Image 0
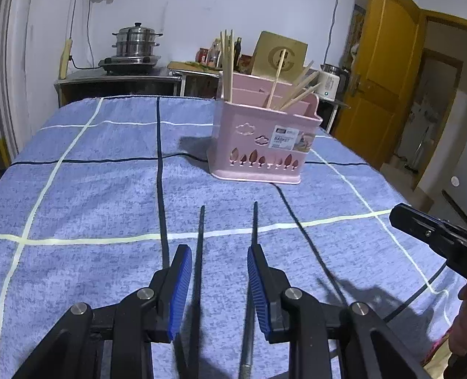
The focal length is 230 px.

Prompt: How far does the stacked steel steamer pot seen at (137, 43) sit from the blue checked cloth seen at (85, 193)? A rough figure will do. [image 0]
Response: about 121 cm

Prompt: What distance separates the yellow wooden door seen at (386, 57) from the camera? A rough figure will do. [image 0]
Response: about 122 cm

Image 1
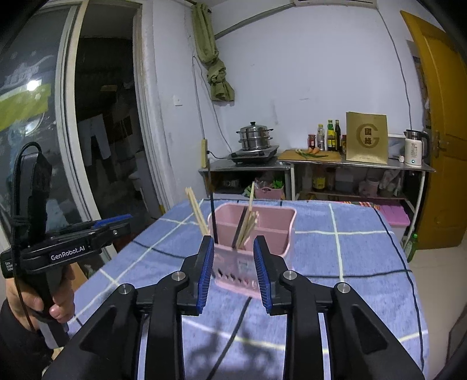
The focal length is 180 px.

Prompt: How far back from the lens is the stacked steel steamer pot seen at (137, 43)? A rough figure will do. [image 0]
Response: about 101 cm

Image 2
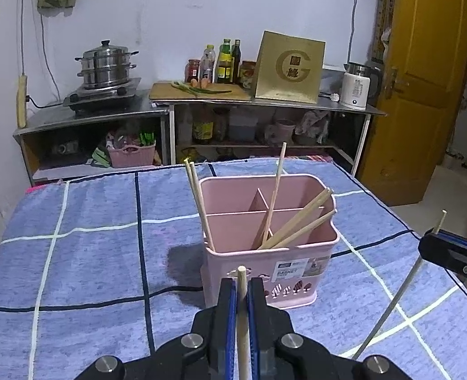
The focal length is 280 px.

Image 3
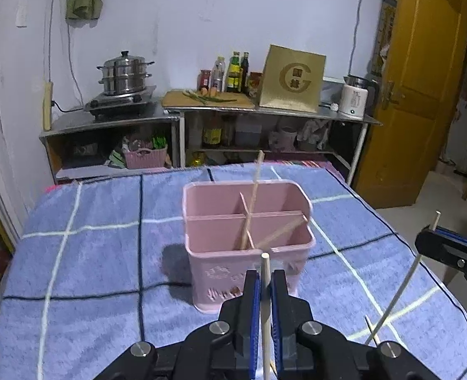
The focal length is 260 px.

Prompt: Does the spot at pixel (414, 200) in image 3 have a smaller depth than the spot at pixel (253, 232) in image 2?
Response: no

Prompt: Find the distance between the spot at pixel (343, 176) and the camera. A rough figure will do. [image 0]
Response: about 42 cm

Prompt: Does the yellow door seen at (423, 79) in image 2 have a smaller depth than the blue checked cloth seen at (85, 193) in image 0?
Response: no

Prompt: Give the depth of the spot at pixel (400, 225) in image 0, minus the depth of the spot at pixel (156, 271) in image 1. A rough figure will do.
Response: -23 cm

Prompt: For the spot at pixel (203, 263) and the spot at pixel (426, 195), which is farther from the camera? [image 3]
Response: the spot at pixel (426, 195)

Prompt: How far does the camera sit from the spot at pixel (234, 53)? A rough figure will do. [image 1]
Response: about 137 cm

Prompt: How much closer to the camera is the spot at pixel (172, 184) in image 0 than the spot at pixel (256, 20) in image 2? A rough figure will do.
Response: 111 cm

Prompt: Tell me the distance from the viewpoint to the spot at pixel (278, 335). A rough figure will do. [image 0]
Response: about 6 cm

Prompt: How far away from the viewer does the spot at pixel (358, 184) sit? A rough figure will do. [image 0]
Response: about 40 cm

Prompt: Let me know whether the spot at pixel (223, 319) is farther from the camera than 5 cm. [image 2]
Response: yes

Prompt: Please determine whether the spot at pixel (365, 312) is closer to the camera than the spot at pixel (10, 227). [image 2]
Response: yes

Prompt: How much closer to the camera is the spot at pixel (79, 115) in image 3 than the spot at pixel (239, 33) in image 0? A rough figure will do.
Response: 19 cm

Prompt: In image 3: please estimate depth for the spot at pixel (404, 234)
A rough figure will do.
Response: about 154 cm

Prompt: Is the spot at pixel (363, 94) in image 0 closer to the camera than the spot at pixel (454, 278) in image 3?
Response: no

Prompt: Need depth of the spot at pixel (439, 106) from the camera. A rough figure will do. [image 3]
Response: about 136 cm

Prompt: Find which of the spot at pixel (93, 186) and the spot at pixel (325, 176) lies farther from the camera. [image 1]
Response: the spot at pixel (93, 186)

